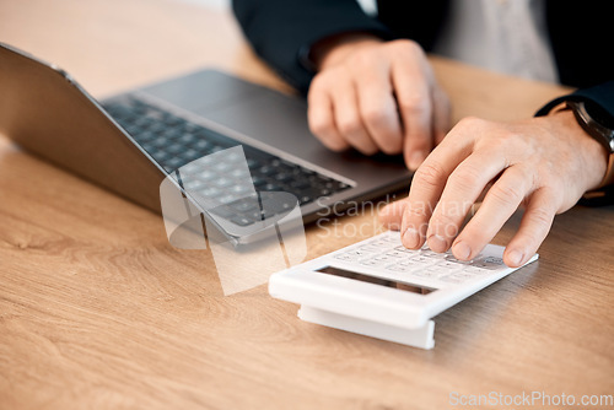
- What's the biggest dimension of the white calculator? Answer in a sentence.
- A ruler laid along the white calculator would read about 15.4 cm.
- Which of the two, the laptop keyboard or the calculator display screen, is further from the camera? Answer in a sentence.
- Given the laptop keyboard and the calculator display screen, the farther one from the lens is the laptop keyboard.
